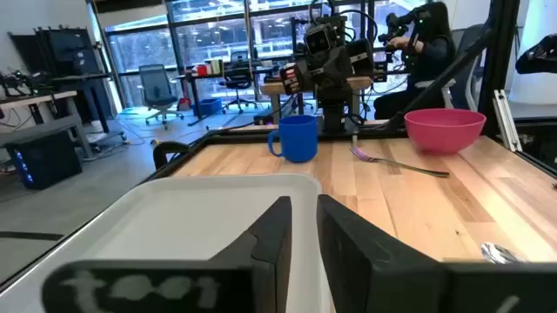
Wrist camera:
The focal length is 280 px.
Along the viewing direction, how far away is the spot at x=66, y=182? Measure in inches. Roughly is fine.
127

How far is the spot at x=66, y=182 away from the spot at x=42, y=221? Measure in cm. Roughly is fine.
95

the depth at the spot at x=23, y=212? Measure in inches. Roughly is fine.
102

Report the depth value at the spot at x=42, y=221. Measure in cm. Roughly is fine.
242

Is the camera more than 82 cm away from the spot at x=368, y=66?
No.

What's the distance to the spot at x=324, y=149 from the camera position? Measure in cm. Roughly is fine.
72

